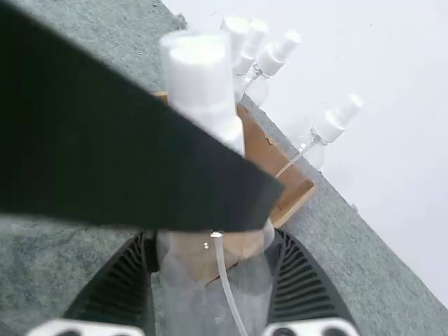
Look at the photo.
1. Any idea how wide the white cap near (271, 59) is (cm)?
2 cm
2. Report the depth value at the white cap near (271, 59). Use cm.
28 cm
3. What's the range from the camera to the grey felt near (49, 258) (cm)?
20 cm
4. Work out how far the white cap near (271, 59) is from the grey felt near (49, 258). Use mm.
230 mm
